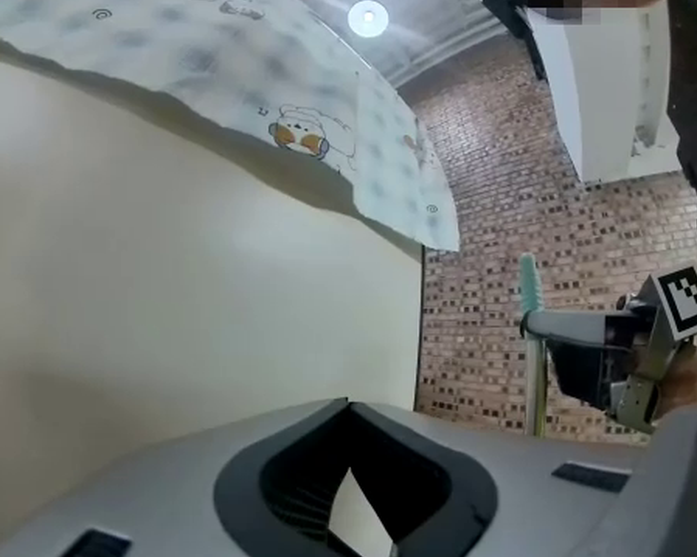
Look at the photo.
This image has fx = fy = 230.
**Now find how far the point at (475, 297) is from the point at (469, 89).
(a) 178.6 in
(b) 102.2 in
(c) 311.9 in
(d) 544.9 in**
b

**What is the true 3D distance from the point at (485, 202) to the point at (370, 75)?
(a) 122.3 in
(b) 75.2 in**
b

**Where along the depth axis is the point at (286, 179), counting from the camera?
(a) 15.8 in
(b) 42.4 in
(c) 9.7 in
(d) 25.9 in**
c

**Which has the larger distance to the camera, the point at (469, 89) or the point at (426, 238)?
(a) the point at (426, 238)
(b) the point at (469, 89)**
b

